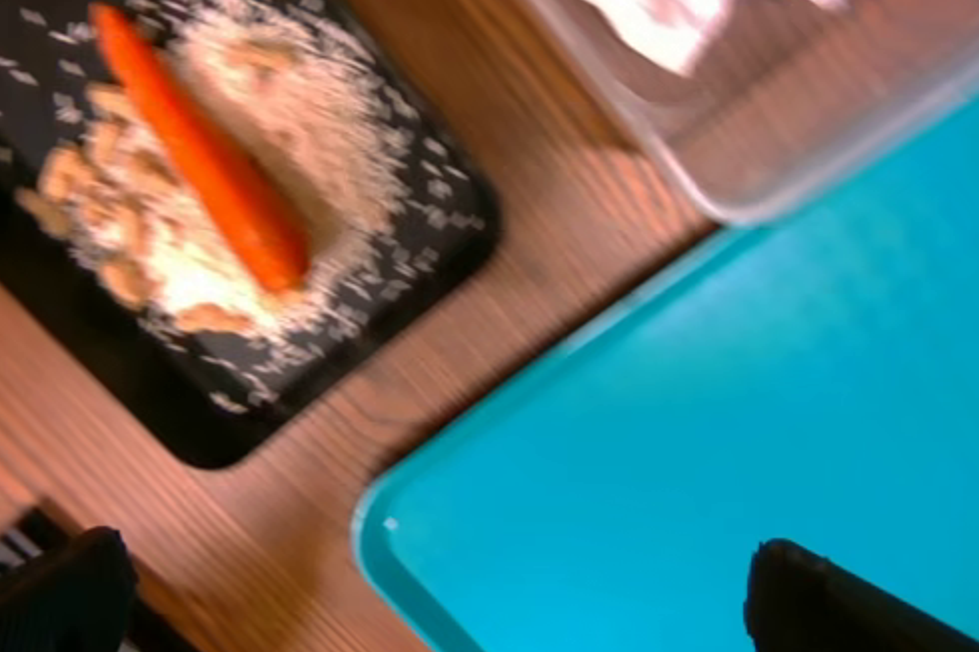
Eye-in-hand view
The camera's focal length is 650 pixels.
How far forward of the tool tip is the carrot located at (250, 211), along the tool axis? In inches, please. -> 7.2 inches
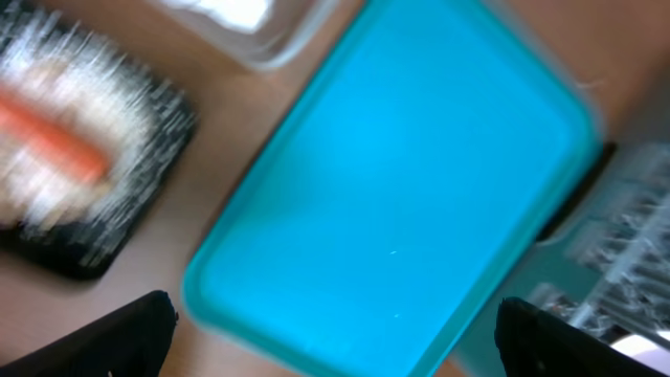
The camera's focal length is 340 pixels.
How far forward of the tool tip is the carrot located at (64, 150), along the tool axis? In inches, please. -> 7.5 inches
